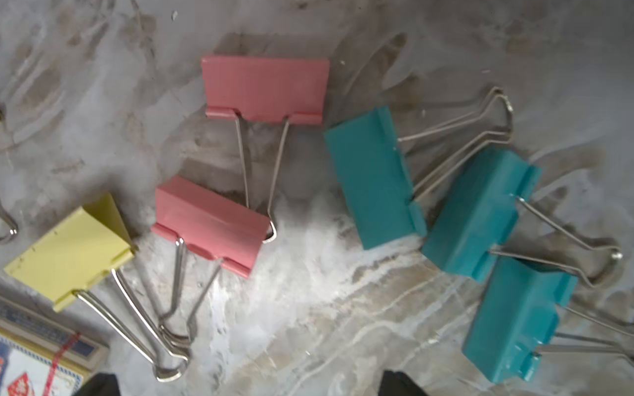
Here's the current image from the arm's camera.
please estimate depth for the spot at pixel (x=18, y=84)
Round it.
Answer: 5 inches
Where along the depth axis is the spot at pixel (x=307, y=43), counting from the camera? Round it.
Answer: 6 inches
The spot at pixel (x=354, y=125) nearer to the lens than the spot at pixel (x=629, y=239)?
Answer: yes
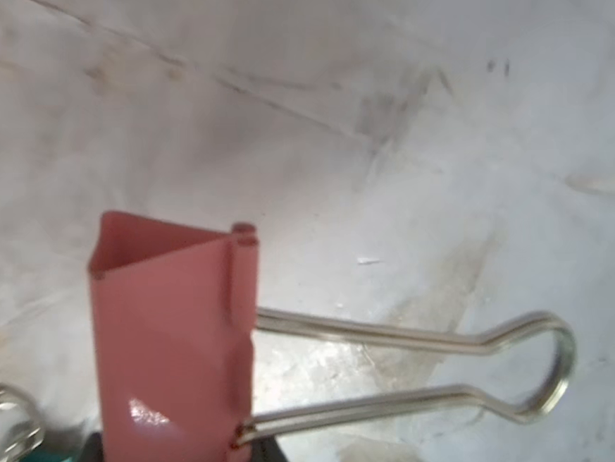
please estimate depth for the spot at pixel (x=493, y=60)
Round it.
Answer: 6 inches
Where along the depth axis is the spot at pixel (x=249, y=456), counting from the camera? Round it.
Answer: 3 inches
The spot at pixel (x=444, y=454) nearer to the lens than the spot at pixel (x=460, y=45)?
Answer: no
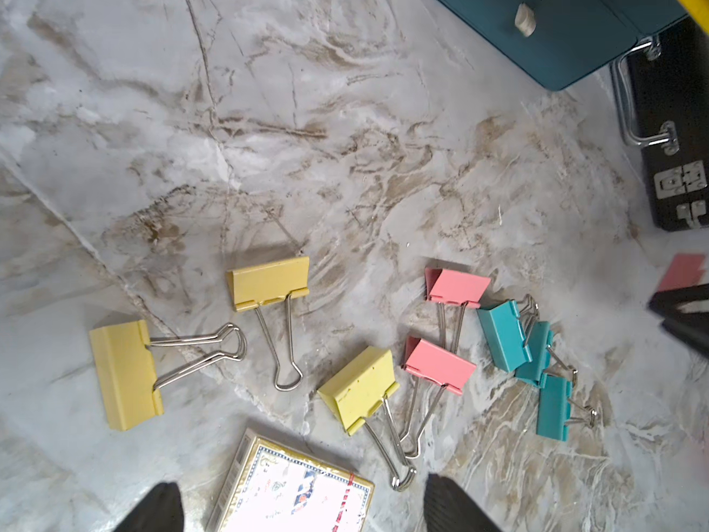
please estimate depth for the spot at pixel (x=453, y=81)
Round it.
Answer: 14 inches
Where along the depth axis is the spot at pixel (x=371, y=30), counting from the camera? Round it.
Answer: 12 inches
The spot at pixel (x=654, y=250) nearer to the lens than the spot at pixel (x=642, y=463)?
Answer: no
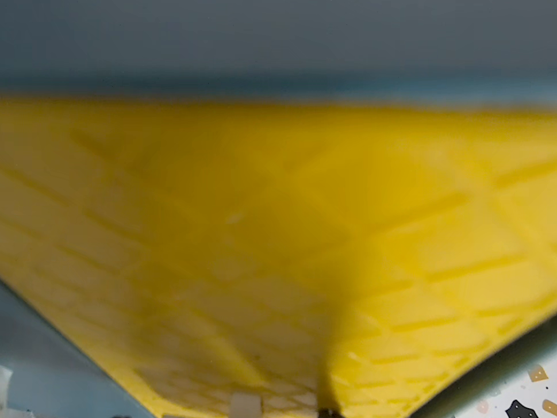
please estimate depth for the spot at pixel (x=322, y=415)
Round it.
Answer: 4 inches
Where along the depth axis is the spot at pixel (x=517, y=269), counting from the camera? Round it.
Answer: 2 inches
